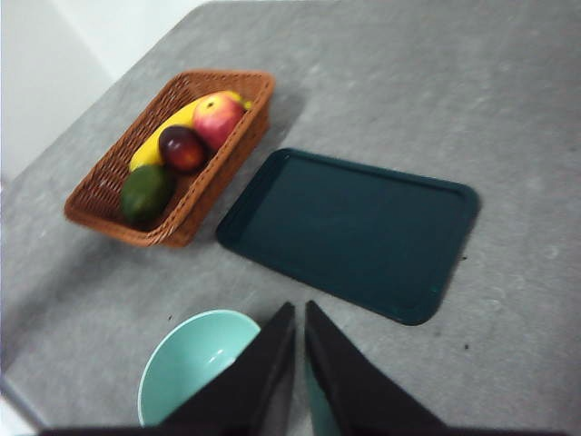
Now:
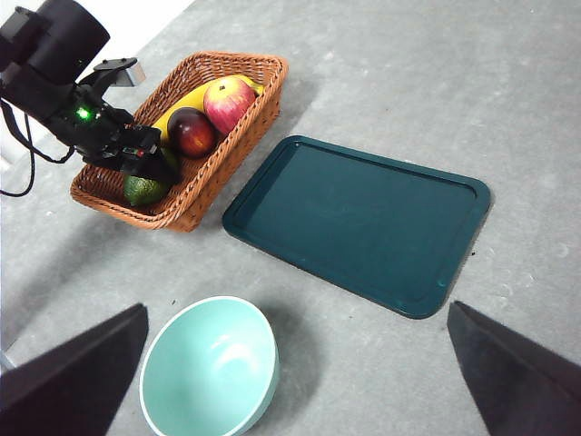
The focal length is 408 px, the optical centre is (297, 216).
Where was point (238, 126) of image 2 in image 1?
[227, 141]
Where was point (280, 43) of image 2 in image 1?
[267, 58]
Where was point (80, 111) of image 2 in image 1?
moved
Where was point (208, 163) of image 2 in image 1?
[199, 179]
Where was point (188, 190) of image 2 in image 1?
[180, 206]
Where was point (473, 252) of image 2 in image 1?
[464, 256]
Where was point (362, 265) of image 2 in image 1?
[356, 273]
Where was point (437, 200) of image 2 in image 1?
[426, 206]
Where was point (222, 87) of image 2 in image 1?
[211, 104]
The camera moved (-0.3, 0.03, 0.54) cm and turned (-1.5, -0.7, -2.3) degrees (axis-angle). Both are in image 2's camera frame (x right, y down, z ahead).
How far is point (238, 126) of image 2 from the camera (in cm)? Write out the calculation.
Same point in image 1: (227, 141)
Lens distortion: small
Corrected for the turn = (227, 141) rotated by (1.5, 0.7, 2.3) degrees = (235, 127)
Shift in x = 235 - 238 = -3 px, too small to triangulate
Depth by eye ≈ 49.5 cm
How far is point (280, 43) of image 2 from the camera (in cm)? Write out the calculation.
Same point in image 1: (267, 58)
Lens distortion: small
Corrected for the turn = (267, 58) rotated by (1.5, 0.7, 2.3) degrees = (278, 45)
Shift in x = 278 - 280 = -2 px, too small to triangulate
Depth by eye ≈ 69.8 cm
